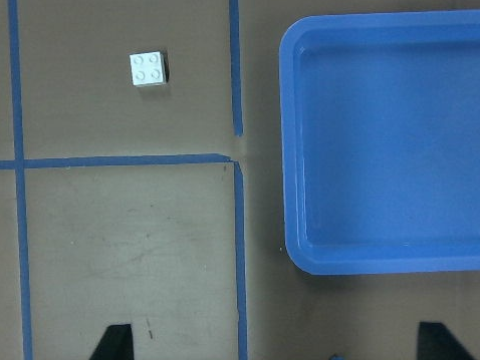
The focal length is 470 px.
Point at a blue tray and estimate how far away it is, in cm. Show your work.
Location: (421, 116)
Edges: (418, 13), (428, 270)
Size in pixels = √((428 - 418)² + (270 - 13)²) = 257 px
True size ≈ 26.0 cm
Distance from the camera = focal length · true size / size in pixels = 470 · 26.0 / 257 = 47.5 cm
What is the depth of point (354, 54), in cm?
50.0
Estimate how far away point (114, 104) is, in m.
0.508
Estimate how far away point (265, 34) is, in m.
0.502
